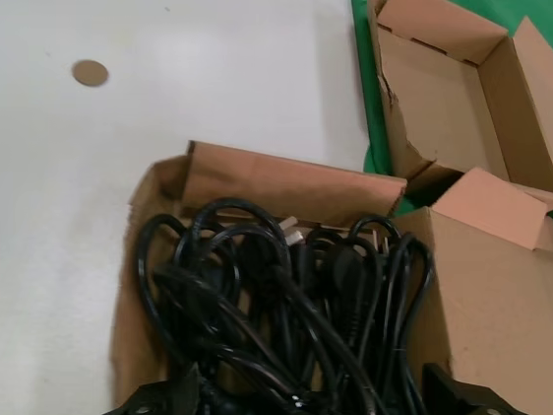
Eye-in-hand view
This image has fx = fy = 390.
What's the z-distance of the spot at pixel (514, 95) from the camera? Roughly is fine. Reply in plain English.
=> About 466 millimetres from the camera.
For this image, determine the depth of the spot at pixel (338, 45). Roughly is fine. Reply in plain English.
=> Estimated at 440 millimetres.
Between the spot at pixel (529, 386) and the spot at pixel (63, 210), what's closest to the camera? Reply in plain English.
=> The spot at pixel (63, 210) is nearer.
